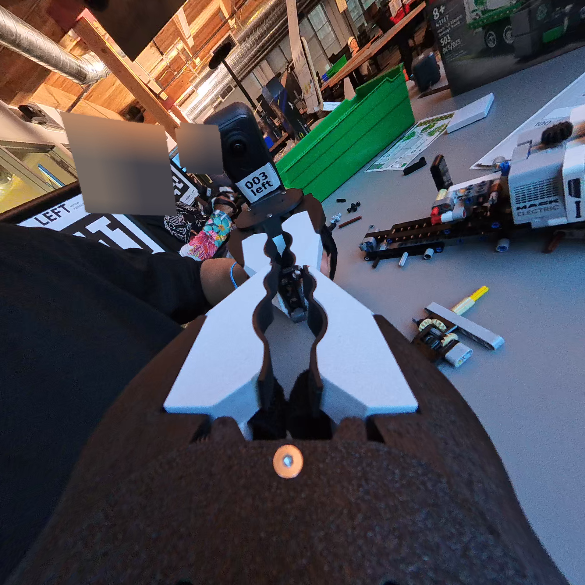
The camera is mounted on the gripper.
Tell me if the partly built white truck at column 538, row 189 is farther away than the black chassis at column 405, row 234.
No.

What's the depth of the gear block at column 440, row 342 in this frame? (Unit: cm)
Around 17.2 centimeters.

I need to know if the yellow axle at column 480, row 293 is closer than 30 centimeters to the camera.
Yes.

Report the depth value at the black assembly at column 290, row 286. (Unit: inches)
Around 5.9 inches.

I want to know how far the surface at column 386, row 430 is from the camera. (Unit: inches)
Around 2.3 inches.

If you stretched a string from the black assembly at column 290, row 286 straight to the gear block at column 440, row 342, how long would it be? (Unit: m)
Around 0.114 meters.

